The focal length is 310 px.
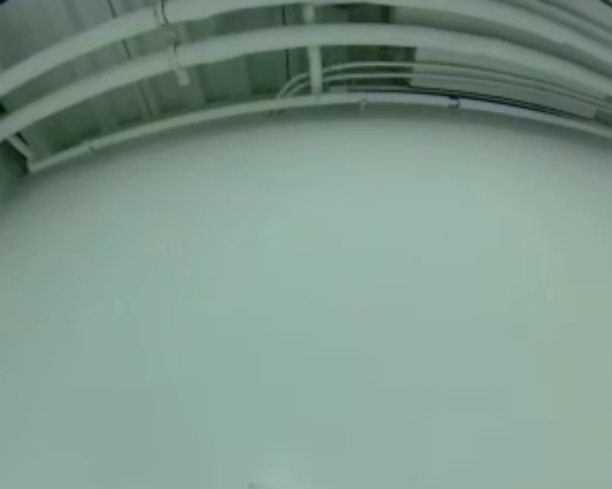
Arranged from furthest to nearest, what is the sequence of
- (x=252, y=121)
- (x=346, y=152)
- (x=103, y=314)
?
(x=252, y=121) > (x=346, y=152) > (x=103, y=314)

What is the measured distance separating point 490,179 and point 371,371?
36.64 inches

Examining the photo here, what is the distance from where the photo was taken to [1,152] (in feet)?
4.105

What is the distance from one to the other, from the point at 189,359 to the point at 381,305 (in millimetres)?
461

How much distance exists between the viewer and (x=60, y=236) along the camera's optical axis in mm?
958

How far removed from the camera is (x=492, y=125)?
1.509 metres

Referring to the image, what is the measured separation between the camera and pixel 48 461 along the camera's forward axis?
40.8 centimetres

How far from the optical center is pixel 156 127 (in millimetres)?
1339

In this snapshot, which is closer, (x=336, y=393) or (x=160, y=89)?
(x=336, y=393)

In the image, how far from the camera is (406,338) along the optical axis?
25.98 inches

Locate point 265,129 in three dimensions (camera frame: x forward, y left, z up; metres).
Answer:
(1.388, 0.165, 0.504)

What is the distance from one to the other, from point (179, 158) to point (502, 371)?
1311 millimetres

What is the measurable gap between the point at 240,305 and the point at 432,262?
51.4 centimetres

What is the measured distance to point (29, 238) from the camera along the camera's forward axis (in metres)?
0.976

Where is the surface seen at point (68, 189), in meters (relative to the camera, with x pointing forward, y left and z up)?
(1.193, 1.030, 0.320)

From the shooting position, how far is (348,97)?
1.417 metres

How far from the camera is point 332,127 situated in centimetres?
138.4

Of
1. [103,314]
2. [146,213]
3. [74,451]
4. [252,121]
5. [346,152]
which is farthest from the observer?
[252,121]

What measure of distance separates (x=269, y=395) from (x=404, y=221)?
639 mm

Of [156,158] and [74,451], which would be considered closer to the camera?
[74,451]

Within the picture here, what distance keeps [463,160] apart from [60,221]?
1572mm

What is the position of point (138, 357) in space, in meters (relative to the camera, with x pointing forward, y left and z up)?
(0.608, 0.387, -0.242)

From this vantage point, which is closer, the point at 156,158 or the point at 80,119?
the point at 156,158
